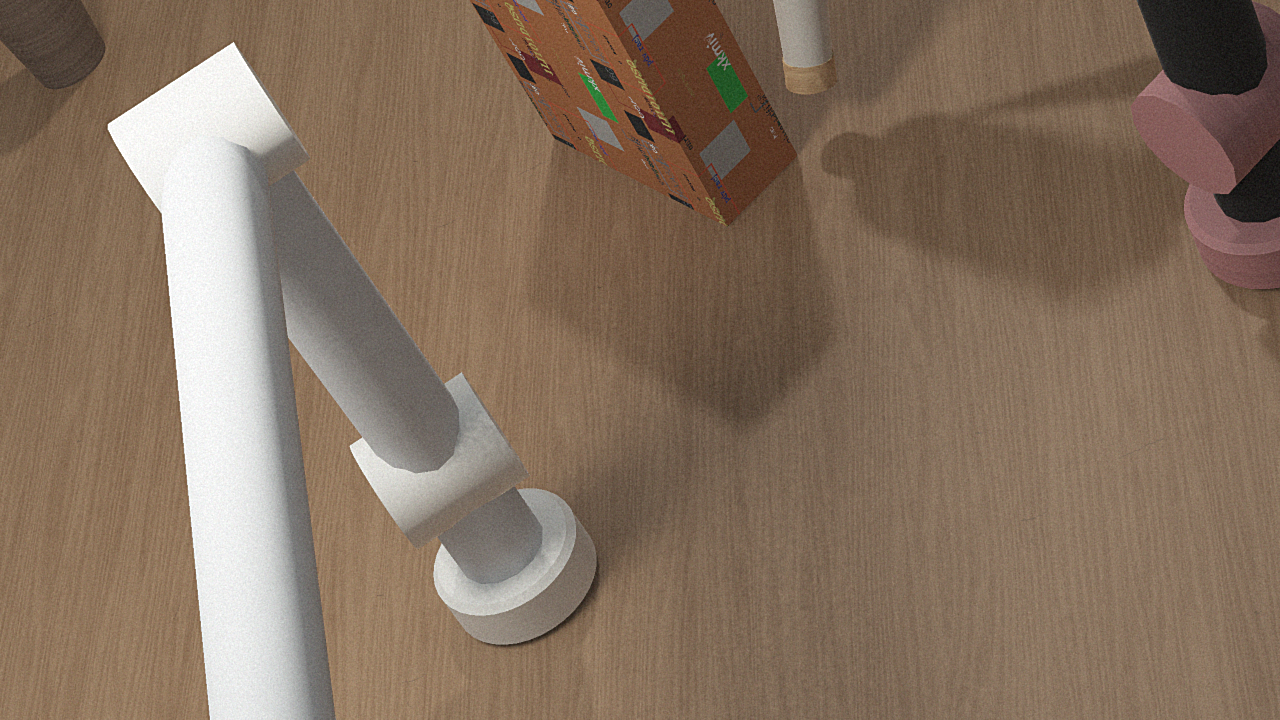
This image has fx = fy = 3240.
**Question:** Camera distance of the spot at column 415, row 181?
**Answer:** Measured from the camera, the spot at column 415, row 181 is 6.7 ft away.

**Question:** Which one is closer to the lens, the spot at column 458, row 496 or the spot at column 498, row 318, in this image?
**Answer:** In the depth comparison of the spot at column 458, row 496 and the spot at column 498, row 318, the closer one is the spot at column 458, row 496.

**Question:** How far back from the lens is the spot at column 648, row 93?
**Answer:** Measured from the camera, the spot at column 648, row 93 is 5.9 ft away.

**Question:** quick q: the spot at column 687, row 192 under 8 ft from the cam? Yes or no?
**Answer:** yes

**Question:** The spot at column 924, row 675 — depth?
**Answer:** From the lens, the spot at column 924, row 675 is about 5.3 ft away.

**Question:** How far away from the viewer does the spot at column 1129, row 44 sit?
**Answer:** The distance from the camera to the spot at column 1129, row 44 is 6.1 ft.

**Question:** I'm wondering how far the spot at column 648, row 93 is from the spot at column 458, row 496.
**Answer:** The real-world distance between the spot at column 458, row 496 and the spot at column 648, row 93 is approximately 0.9 ft.

